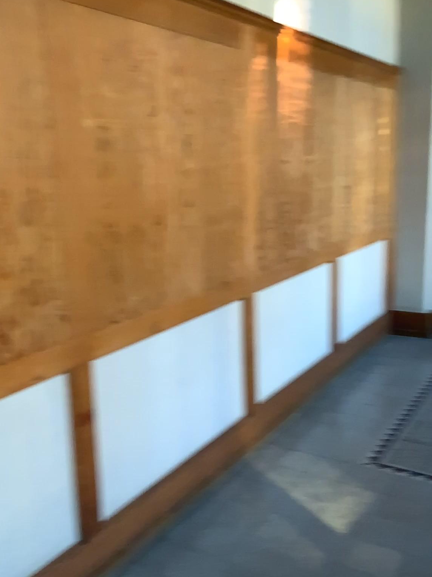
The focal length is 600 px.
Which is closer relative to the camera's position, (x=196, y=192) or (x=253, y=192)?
(x=196, y=192)

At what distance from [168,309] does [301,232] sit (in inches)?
56.3

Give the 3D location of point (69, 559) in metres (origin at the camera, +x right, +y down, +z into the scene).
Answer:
(-0.53, 0.98, 2.19)

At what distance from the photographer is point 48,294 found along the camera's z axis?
78.2 inches

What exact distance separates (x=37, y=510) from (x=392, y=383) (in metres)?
2.87

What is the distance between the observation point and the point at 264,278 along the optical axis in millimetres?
3374

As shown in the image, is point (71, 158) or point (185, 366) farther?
point (185, 366)

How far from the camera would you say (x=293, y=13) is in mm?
3413

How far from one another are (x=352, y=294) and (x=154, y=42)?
288 centimetres

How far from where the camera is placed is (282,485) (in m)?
2.96

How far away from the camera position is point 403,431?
3.52 metres

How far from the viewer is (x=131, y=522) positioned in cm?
250

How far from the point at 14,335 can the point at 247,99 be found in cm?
177

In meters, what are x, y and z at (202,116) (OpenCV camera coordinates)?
(-0.06, -0.77, 2.68)

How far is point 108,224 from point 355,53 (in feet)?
9.42

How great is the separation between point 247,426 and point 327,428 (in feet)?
1.75

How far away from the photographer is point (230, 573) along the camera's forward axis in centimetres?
234

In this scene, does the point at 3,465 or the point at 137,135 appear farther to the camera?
the point at 137,135

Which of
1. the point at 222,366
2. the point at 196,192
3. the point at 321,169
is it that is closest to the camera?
the point at 196,192

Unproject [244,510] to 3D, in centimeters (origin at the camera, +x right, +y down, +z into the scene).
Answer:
(13, 101, 276)

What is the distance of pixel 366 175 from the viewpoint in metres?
4.73

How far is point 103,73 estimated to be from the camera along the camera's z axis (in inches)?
83.1

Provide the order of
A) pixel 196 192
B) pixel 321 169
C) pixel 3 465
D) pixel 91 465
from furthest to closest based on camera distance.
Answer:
1. pixel 321 169
2. pixel 196 192
3. pixel 91 465
4. pixel 3 465
